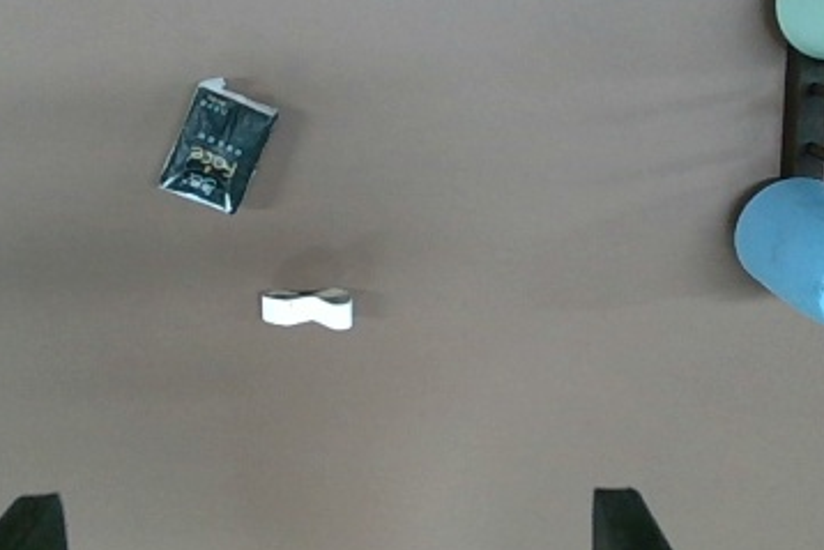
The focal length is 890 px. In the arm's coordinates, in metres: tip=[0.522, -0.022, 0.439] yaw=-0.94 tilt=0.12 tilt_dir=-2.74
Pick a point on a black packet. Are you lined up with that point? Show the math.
Black packet: pixel (219, 148)
Where the gripper would land: (385, 111)
Gap right in the image ≈ -0.107 m
Gap up in the image ≈ -0.017 m
Image right, in the arm's axes = (cos(yaw), sin(yaw)) = (cos(-0.94), sin(-0.94)) = (0.590, -0.808)
Image up, in the arm's axes = (-sin(yaw), cos(yaw)) = (0.808, 0.590)
Move = gap right × image right + gap up × image up = -0.107 × (0.590, -0.808) + (-0.017) × (0.808, 0.590) = (-0.077, 0.076) m
Goal = tip + move = (0.522, -0.022) + (-0.077, 0.076) = (0.445, 0.054) m
Distance to move = √((-0.077)² + 0.076²) = 0.108 m
Lined up (within 0.02 m)? 0.108 ≥ 0.02, so no
